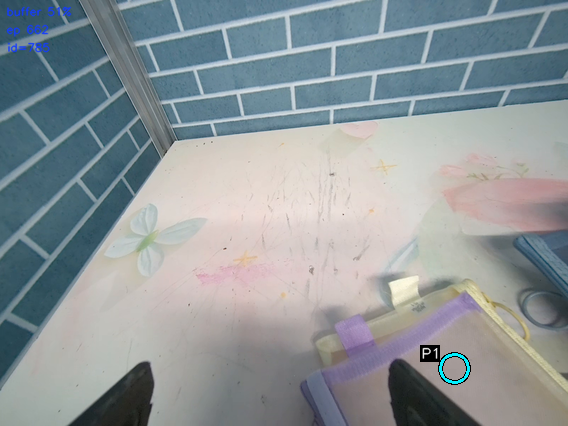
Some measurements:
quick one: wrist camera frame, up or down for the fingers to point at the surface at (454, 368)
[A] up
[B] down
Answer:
[B] down
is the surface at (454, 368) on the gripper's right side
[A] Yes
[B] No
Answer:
[A] Yes
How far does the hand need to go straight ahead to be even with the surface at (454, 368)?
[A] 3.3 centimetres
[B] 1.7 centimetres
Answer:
[A] 3.3 centimetres
